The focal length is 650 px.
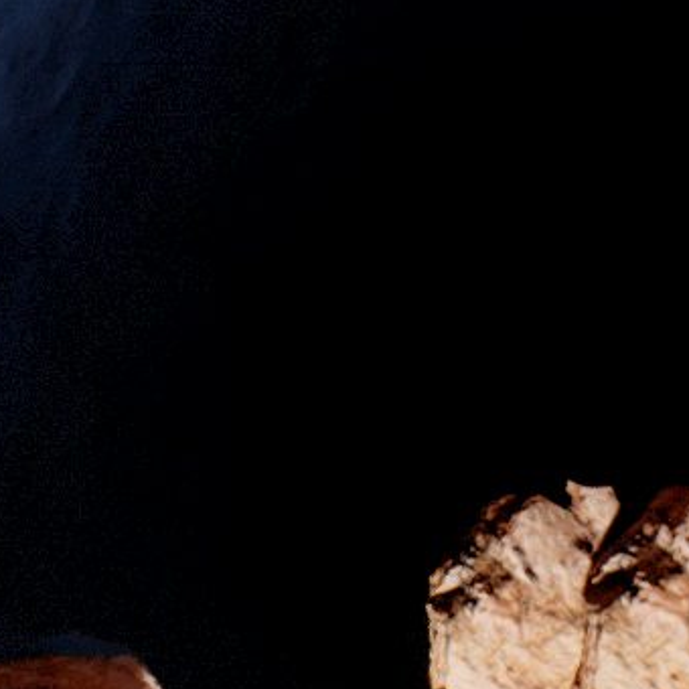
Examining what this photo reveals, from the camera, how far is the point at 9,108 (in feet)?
144

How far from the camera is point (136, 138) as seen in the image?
37.1m

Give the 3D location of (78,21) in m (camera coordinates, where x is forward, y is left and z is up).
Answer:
(42.55, 18.19, 22.30)

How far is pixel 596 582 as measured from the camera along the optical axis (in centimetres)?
2029

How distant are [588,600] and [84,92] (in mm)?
39450

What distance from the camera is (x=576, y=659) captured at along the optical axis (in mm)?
20899

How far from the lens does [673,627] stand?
58.2 feet

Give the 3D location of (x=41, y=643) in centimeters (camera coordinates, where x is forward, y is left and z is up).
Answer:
(3229, 1404, -1357)

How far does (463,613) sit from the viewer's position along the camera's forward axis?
2155cm

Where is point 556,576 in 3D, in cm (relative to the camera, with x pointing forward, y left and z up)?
(2152, -680, -723)

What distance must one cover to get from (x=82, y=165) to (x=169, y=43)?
9.06m

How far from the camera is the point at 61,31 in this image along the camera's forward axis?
43201 millimetres

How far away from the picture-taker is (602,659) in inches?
733

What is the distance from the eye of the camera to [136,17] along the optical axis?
39.6 metres
